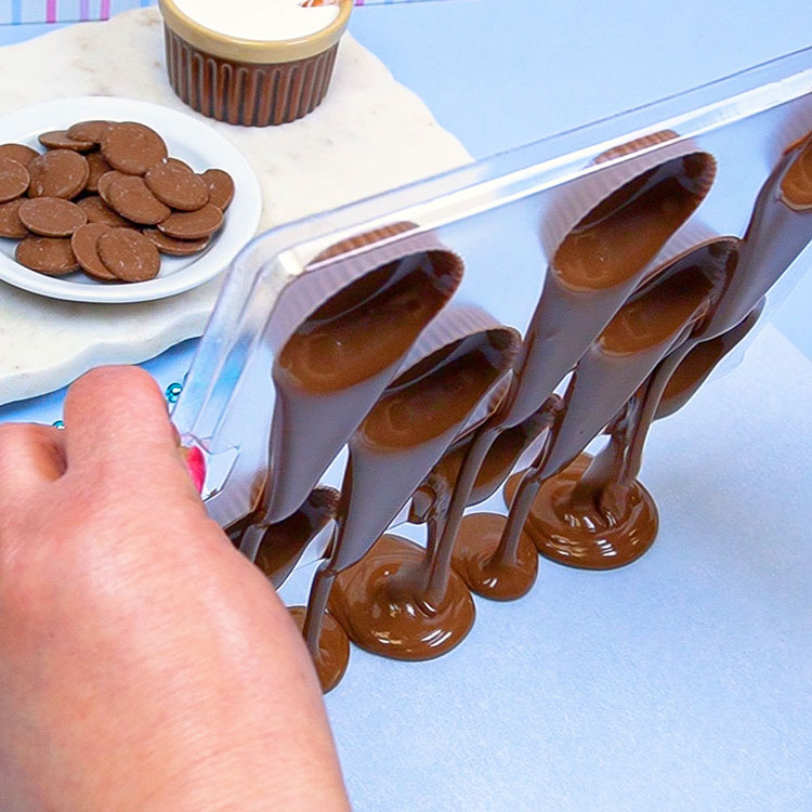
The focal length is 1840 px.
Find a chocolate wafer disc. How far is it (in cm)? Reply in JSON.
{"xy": [52, 217], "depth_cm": 65.6}
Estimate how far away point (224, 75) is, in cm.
74.9
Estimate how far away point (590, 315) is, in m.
0.492
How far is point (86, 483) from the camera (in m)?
0.418
